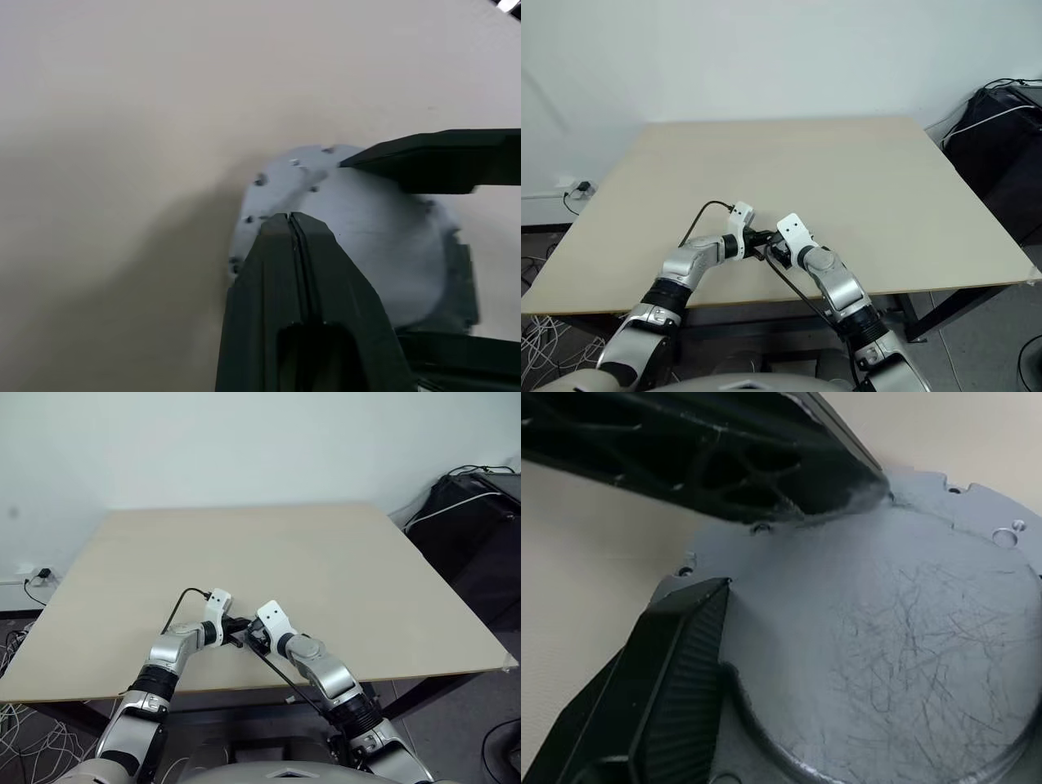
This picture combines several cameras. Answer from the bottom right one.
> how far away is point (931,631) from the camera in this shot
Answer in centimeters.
9 cm from the camera.
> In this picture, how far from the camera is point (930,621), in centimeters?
Maybe 9 cm.
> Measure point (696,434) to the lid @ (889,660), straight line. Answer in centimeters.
Looks like 5 cm.
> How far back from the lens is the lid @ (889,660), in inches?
3 in.
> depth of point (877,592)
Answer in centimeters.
It's 9 cm away.
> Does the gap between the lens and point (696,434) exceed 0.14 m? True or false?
False
